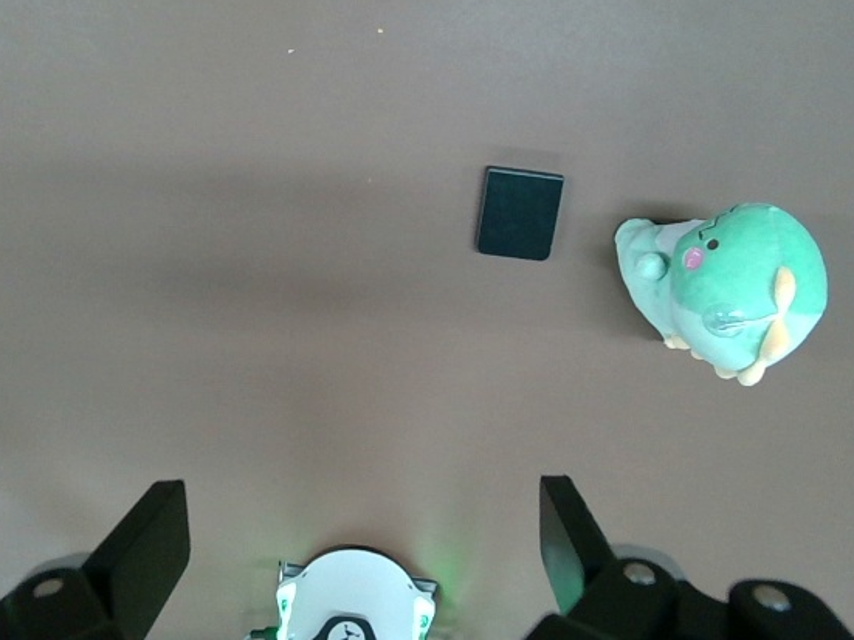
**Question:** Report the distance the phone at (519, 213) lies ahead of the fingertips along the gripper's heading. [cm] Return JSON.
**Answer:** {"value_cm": 41.6}

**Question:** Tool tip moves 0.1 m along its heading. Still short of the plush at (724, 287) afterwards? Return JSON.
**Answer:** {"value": true}

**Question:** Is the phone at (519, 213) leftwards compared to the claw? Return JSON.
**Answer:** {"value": false}

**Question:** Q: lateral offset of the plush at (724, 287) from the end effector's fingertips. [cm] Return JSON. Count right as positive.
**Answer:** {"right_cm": 23.8}

